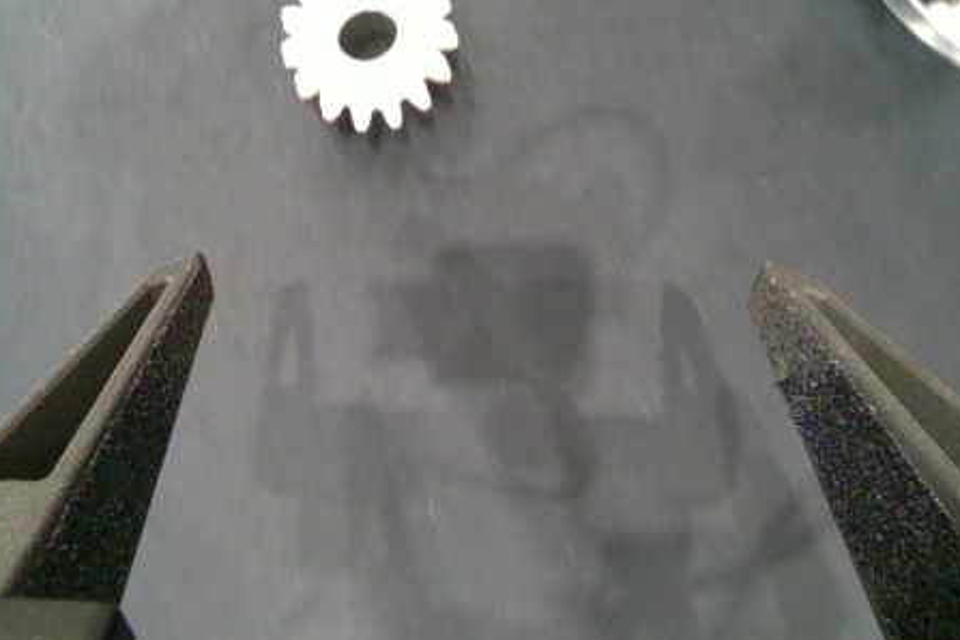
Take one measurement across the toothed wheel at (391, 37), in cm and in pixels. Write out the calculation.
True span ~ 4.5 cm
Opposite edges: (288, 37), (456, 37)
Apparent span = 456 - 288 = 168 px
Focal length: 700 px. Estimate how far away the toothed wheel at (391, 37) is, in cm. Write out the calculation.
Distance = focal length * true span / apparent span = 700 * 4.5 / 168 = 18.8 cm
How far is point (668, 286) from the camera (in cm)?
19.6
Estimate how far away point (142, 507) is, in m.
0.10
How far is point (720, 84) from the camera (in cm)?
19.3
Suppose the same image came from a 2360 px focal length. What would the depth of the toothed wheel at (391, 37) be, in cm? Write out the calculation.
Distance = focal length * true span / apparent span = 2360 * 4.5 / 168 = 63.2 cm
